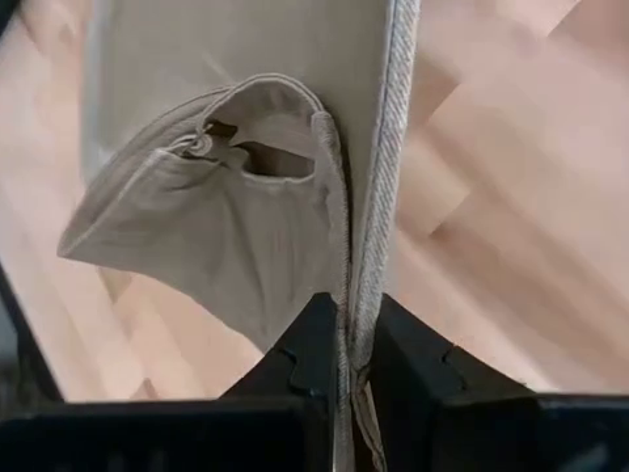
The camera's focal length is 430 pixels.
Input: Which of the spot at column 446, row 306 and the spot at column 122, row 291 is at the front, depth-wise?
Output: the spot at column 446, row 306
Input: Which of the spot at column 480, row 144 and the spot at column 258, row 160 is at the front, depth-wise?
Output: the spot at column 258, row 160
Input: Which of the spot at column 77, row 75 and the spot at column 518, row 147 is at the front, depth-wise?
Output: the spot at column 518, row 147
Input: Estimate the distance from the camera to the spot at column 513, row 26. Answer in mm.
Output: 232 mm
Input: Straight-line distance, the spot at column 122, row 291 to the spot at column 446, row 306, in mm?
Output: 263 mm
